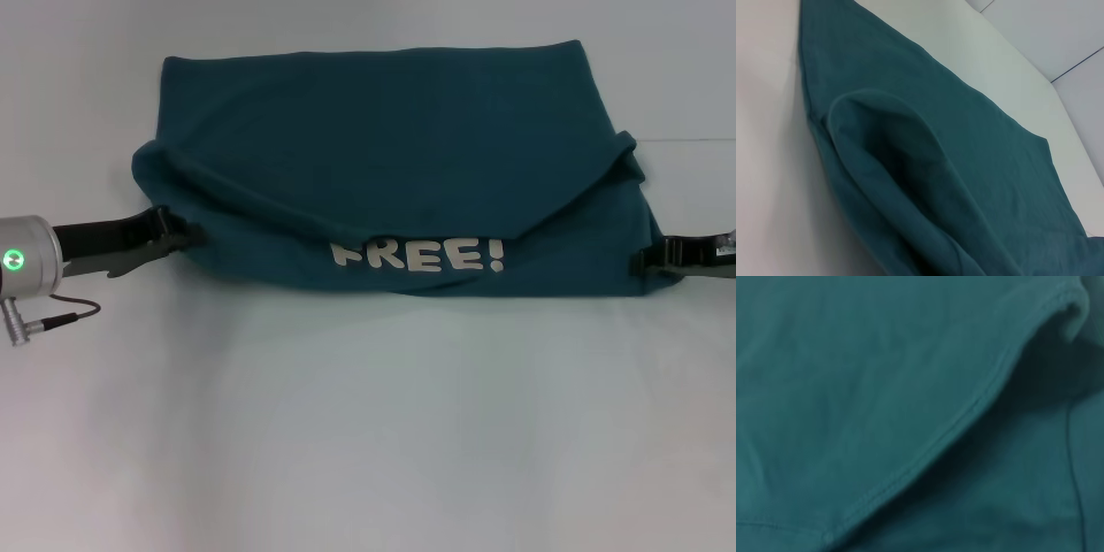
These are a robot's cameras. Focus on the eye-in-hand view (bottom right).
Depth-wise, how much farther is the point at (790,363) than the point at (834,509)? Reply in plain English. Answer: Looks like 64 millimeters.
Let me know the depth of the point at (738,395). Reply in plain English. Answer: That's 346 millimeters.
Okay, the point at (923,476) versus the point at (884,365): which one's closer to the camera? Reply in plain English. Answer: The point at (923,476) is the nearer one.
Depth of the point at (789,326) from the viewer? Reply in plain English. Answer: It's 364 millimeters away.
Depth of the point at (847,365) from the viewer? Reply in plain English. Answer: It's roughly 331 millimeters from the lens.
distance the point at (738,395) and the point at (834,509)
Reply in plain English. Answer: Close to 102 millimeters.
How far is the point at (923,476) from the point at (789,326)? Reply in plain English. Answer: Best guess: 147 millimeters.
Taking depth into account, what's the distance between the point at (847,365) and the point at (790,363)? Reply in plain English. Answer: I'd say 36 millimeters.
